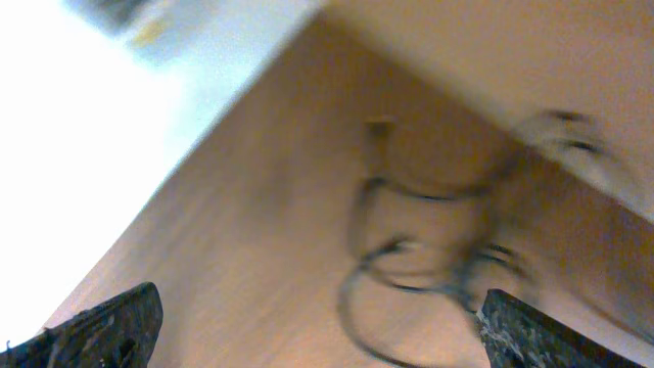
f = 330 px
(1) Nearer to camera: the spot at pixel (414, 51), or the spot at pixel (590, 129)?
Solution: The spot at pixel (590, 129) is closer.
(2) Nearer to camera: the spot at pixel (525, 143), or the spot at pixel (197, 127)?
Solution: The spot at pixel (525, 143) is closer.
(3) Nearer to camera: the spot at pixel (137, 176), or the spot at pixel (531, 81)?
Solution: The spot at pixel (531, 81) is closer.
